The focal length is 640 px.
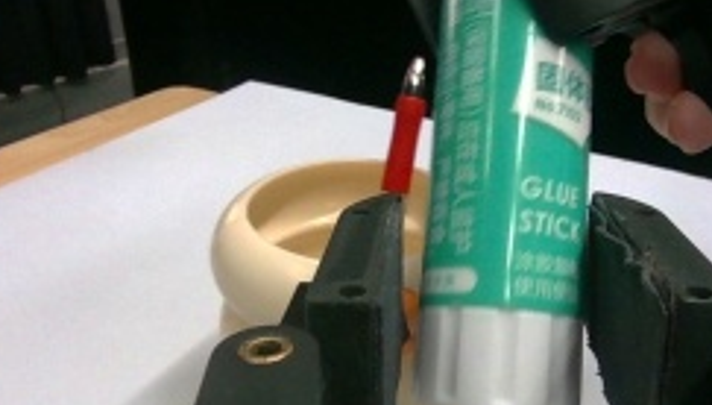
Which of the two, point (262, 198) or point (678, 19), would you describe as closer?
point (678, 19)

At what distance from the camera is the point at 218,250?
0.223 meters

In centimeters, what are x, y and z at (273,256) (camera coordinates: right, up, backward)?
(-2.5, -1.7, -20.7)

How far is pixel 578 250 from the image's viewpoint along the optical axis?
81 millimetres

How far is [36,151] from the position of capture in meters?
0.561

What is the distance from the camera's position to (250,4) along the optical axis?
138.9 centimetres

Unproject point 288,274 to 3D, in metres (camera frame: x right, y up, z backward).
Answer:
(-0.020, -0.022, -0.202)

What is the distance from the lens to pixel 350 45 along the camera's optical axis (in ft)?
4.292

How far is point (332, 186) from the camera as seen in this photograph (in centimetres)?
27.1

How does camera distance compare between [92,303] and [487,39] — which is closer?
[487,39]

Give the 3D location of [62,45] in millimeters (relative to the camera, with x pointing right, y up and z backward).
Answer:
(-1022, 552, -2410)

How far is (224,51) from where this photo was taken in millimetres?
1468

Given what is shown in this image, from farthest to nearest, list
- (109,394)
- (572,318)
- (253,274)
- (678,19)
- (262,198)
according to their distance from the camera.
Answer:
(109,394), (262,198), (253,274), (678,19), (572,318)

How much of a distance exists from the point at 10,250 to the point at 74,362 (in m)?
0.118

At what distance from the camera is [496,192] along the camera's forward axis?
0.266 ft

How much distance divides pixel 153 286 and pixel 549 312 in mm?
314

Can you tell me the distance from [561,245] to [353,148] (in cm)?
45.5

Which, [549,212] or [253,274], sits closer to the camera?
[549,212]

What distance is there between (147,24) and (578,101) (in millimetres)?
1531

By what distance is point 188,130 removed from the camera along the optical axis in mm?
557

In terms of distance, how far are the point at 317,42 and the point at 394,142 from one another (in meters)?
1.139

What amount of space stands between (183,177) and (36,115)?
77.78 inches

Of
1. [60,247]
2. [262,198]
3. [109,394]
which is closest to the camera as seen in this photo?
[262,198]
